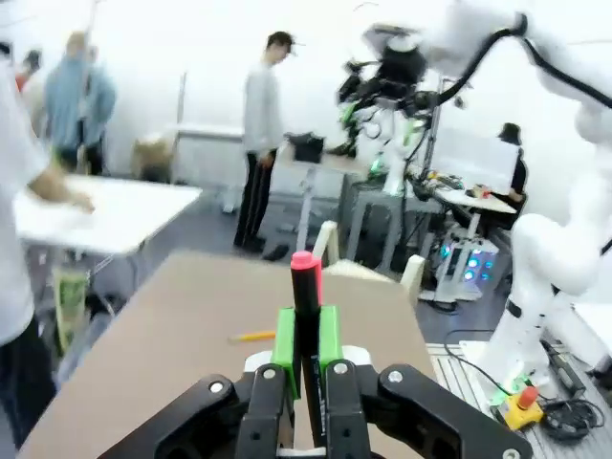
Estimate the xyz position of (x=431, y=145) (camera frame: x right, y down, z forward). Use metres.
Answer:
(1.085, -0.781, 2.818)

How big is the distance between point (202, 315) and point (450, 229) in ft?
7.902

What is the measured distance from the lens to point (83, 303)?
160.1 centimetres

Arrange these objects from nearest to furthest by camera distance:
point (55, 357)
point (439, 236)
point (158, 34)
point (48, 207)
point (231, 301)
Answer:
point (231, 301), point (48, 207), point (55, 357), point (439, 236), point (158, 34)

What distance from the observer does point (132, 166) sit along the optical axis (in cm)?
378.2

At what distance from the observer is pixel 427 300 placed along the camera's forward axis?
2633mm

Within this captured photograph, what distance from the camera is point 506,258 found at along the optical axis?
145.18 inches

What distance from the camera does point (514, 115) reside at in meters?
3.762

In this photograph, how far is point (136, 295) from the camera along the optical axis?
2.156ft

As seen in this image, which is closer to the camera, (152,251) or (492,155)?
(492,155)

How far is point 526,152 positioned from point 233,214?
3577 millimetres

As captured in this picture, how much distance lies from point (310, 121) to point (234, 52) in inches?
48.81

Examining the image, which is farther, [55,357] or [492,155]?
[492,155]

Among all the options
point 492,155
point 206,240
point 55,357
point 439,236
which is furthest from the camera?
point 206,240

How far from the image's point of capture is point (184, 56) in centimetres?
361.8

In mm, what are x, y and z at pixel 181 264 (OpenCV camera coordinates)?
(-305, 70, 802)

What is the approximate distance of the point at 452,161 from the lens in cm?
254.1

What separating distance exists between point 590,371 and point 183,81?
443.9 centimetres

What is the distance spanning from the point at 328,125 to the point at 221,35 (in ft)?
5.556

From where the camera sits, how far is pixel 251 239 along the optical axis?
118.93 inches

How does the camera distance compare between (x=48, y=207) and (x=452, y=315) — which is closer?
(x=48, y=207)

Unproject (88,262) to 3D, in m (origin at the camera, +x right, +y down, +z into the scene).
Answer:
(-1.709, 0.210, 2.335)

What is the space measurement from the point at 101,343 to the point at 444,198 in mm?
2304
